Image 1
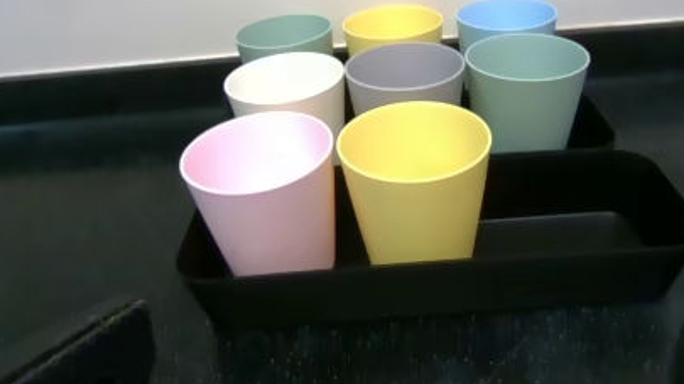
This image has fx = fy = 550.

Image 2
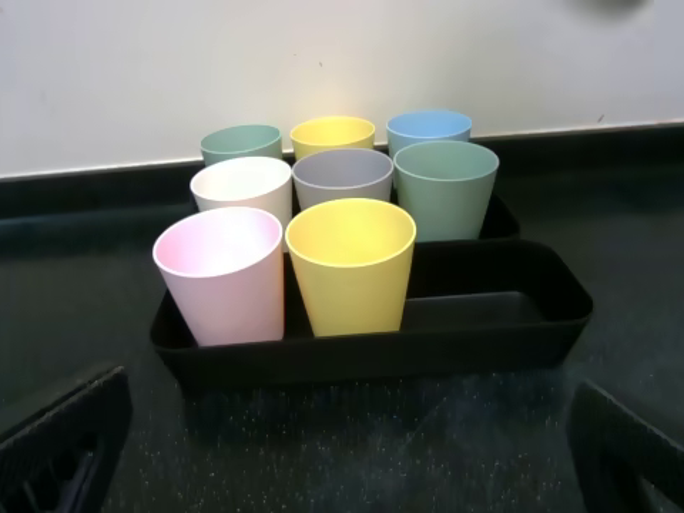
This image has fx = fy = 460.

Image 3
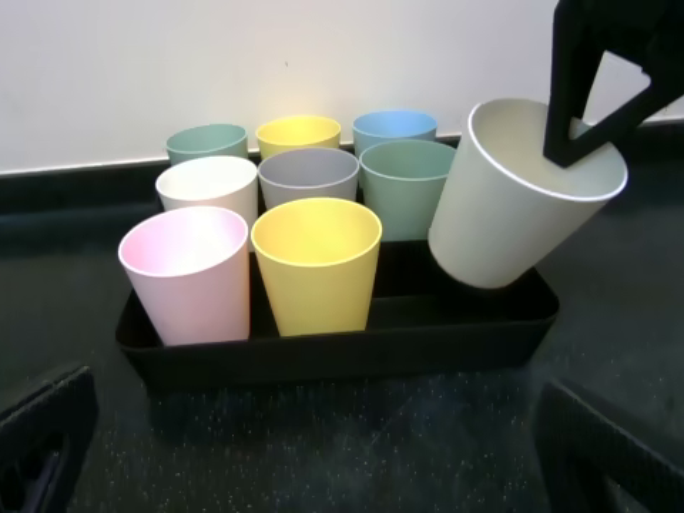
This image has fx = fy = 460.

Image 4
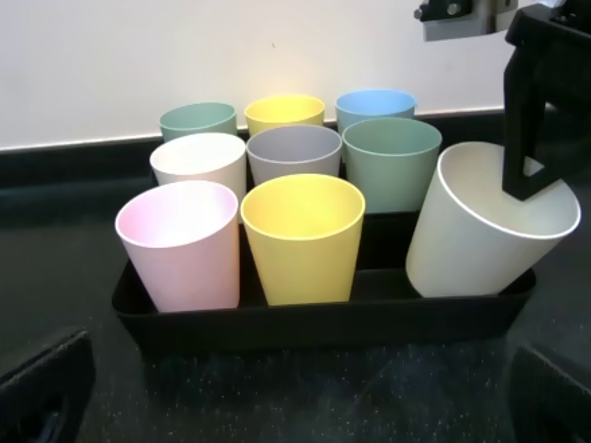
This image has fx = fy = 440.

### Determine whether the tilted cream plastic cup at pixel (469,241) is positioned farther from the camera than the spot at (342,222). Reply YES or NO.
NO.

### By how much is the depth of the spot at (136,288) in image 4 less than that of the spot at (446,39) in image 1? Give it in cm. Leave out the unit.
16.4

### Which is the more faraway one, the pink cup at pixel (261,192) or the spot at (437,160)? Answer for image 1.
spot at (437,160)

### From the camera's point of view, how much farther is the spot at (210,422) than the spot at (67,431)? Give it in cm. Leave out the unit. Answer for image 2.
19.4

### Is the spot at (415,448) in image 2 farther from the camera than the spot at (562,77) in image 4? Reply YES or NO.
YES.

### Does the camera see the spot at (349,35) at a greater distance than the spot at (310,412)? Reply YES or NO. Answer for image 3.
YES.

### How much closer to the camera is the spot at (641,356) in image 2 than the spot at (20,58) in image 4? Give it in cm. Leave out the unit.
15.4

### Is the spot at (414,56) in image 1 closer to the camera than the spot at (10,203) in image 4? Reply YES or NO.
YES.

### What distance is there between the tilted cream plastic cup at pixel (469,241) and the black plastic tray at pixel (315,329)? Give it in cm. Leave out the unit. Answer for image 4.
10.5

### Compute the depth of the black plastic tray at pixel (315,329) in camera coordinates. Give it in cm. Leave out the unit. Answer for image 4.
27.3

